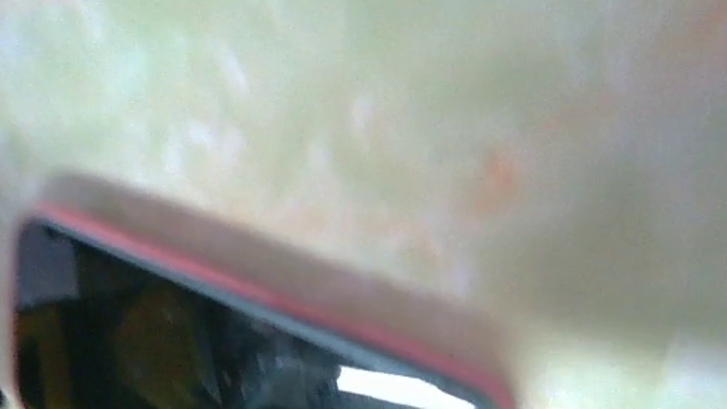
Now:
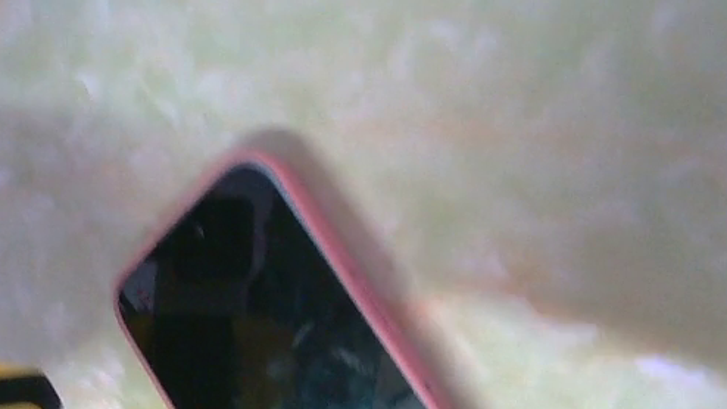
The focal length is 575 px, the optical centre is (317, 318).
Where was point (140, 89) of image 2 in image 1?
out of view
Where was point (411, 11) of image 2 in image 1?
[171, 114]
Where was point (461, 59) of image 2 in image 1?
[216, 154]
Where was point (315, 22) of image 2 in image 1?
[101, 129]
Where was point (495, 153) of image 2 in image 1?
[256, 234]
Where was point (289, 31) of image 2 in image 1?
[81, 138]
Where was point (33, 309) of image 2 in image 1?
out of view
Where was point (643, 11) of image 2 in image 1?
[344, 105]
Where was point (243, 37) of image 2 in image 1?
[47, 144]
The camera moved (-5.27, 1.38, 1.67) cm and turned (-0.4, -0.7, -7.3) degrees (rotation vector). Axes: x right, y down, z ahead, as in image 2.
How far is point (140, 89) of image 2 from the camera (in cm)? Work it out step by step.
Same point in image 1: out of view, so can't triangulate
Depth ≈ 17.8 cm
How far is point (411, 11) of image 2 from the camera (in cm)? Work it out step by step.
Same point in image 1: (171, 114)
Lens distortion: small
With the camera's turn undone = (171, 114) rotated by (0.4, 0.7, 7.3) degrees = (205, 94)
Disparity in x = 205 - 411 = -206 px
Pixels from centre = 205 - 317 = -112 px
Depth = (focal length * move right - pixels from centre * move ahead) / disparity = (575 * (-5.27) - (-112) * 1.67) / (-206) = (-3030.25 - (-187.04)) / (-206) = -2843.21 / (-206) = 13.8 cm
